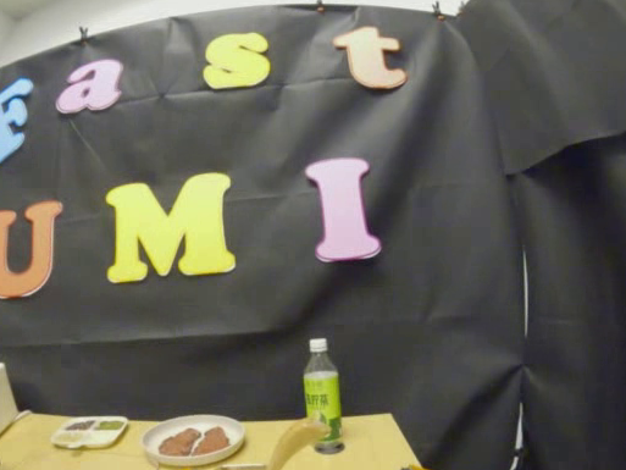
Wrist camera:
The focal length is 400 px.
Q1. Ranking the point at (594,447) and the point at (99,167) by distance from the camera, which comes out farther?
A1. The point at (99,167).

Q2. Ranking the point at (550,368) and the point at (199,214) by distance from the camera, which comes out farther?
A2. The point at (199,214).

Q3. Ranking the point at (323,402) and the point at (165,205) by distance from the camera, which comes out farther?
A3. The point at (165,205).

